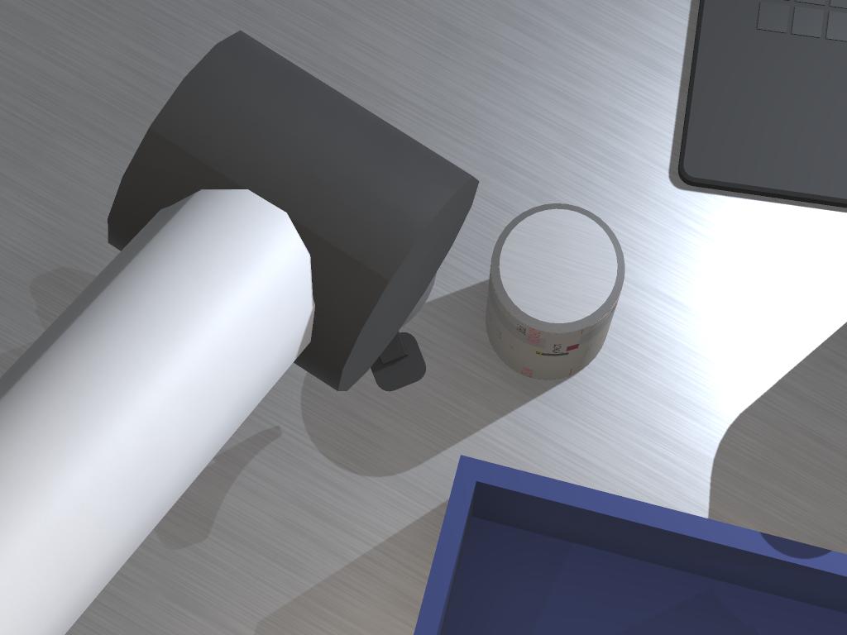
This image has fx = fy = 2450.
is the can seen at column 552, row 290 further away than 0.8 m from cam
Answer: Yes.
Depth to pixel column 789, row 419, please.
Answer: Approx. 1.31 m.
Please give distance of pixel column 257, row 417 from the can seen at column 552, row 290.
Answer: Approx. 0.20 m.
